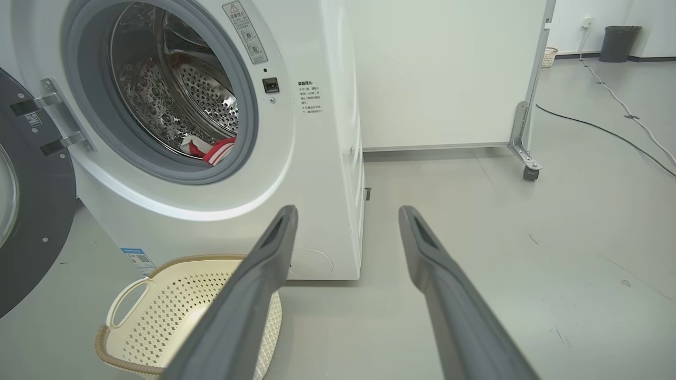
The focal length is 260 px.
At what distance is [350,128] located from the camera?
21.05 inches

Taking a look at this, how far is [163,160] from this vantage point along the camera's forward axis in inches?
20.59

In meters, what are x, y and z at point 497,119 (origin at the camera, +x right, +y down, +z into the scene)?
(0.591, -0.321, 0.948)

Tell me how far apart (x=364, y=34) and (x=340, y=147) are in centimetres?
62.7

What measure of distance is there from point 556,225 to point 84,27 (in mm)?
1117

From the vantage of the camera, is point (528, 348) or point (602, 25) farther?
point (602, 25)

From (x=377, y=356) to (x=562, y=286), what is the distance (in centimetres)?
45.1

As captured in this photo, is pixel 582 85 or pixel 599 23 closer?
pixel 582 85

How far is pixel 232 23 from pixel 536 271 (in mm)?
788

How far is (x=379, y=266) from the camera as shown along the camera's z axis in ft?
2.235

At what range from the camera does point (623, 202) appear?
0.760 m

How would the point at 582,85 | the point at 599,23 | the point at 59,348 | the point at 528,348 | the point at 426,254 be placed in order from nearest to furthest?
1. the point at 426,254
2. the point at 528,348
3. the point at 59,348
4. the point at 582,85
5. the point at 599,23

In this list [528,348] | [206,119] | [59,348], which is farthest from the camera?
[206,119]

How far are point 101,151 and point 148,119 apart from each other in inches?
4.88

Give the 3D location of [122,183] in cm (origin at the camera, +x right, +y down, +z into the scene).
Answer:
(-44.4, -4.6, 52.9)

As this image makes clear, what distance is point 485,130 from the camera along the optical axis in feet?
3.206

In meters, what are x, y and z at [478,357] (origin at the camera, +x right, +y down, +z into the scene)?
(0.032, 0.035, 0.058)

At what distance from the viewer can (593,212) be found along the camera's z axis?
742 mm

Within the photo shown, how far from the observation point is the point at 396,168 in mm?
1107

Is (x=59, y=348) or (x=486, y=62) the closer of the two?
(x=59, y=348)

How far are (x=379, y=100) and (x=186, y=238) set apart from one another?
30.63 inches

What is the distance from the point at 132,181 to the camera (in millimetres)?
524

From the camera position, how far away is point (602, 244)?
0.646 m
